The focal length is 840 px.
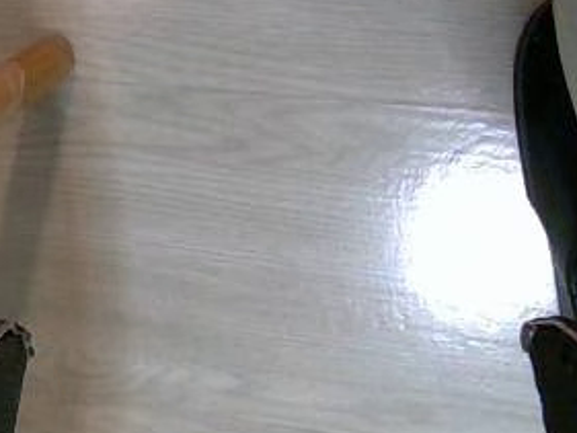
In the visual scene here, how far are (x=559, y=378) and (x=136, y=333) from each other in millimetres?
468

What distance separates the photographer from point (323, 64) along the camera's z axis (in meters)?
0.478

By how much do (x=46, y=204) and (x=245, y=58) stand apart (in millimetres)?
161

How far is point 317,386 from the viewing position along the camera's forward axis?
536 mm

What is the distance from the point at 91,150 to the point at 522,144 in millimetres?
253

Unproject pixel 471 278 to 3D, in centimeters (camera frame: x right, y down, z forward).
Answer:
(10.6, 3.7, 50.1)

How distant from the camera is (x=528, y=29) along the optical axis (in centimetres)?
44.1

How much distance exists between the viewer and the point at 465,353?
0.513 metres

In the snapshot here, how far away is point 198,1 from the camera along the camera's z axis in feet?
1.566

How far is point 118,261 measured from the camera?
534 millimetres

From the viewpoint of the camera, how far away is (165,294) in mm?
536

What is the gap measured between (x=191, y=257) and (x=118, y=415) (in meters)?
0.132

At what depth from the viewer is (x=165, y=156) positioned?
509 millimetres

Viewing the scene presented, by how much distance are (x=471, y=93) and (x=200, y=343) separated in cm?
22.9

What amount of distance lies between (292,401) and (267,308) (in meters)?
0.065

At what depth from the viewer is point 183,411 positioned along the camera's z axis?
0.557 m

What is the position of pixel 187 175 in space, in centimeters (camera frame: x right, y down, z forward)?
(-6.2, -2.5, 51.1)

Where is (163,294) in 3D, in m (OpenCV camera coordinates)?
(-0.081, 0.051, 0.536)
